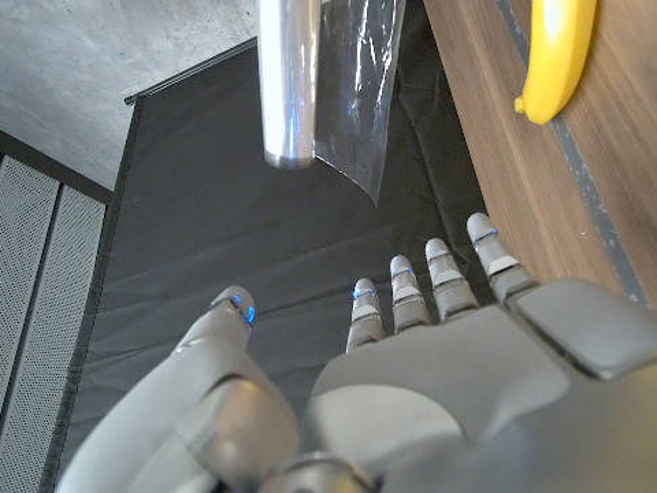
estimated 3D distance, the spot at pixel (468, 240) to the spot at pixel (184, 82) (cm): 94.3
farther-by the spot at pixel (47, 300) vs the spot at pixel (184, 82) (cm): 34.1
camera-to-spot at pixel (460, 44) distance (cm): 48.1
measured distance the spot at pixel (626, 263) to the spot at pixel (460, 44) (cm): 42.7
the spot at pixel (468, 240) z distance from camera (cm): 49.0
the spot at pixel (97, 319) distance from lens (cm): 70.7
the spot at pixel (605, 180) camera range (cm): 19.7
the spot at pixel (626, 263) z distance from camera (cm): 19.0
